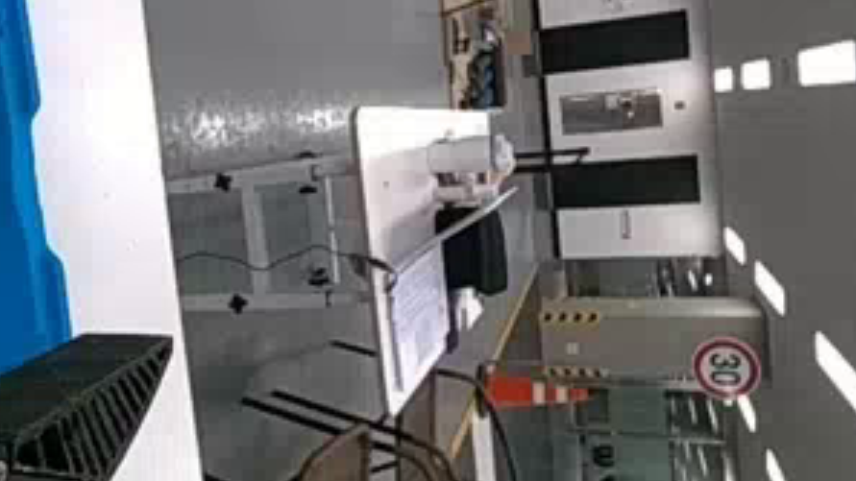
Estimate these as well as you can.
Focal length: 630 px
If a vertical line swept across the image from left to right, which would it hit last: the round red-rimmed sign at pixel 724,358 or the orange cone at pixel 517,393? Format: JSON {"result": "the round red-rimmed sign"}
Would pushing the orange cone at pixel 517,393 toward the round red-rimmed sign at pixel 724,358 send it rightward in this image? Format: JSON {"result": "yes"}
